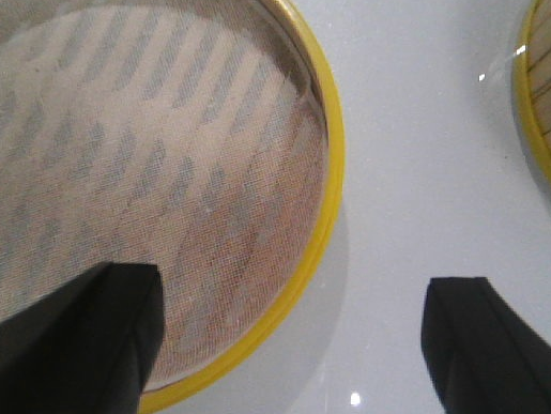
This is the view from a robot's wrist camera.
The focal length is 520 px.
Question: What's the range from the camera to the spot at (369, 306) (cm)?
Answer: That's 27.1 cm.

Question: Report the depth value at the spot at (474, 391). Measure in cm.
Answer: Somewhere near 7.9 cm.

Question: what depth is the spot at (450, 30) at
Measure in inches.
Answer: Maybe 11.6 in.

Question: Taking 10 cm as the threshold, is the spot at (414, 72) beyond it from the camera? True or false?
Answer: true

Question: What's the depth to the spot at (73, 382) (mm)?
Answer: Somewhere near 78 mm.

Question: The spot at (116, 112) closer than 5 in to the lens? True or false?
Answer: false

